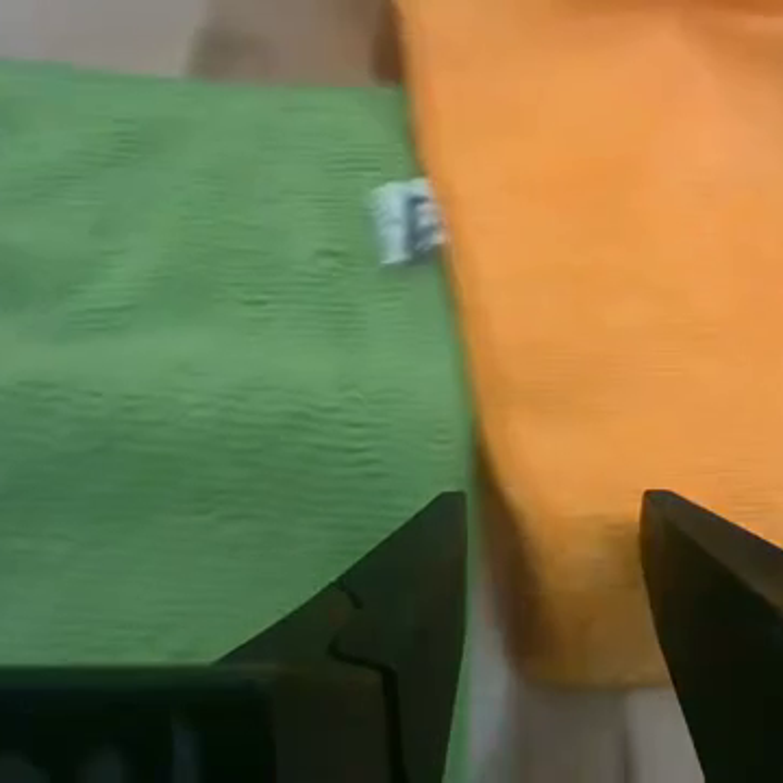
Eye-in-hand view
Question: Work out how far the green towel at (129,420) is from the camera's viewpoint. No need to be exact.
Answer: Somewhere near 0.12 m.

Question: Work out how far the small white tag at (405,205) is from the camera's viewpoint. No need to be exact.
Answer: Somewhere near 0.15 m.

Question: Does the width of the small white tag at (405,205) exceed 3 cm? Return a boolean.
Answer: false

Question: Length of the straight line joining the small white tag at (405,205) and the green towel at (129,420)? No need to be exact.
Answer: About 0.07 m.

